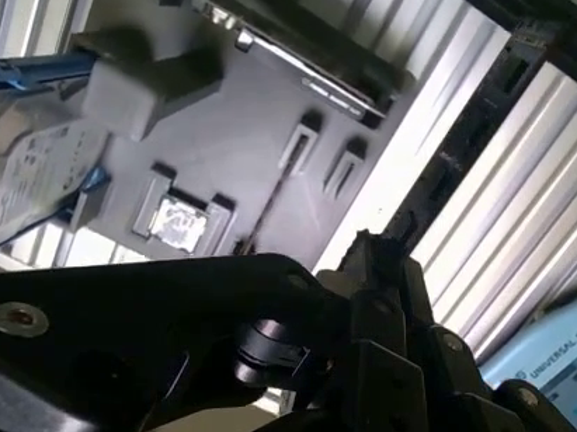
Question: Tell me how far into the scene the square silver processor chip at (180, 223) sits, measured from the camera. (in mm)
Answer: 408 millimetres.

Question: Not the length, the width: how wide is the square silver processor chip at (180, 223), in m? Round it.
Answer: 0.04 metres.

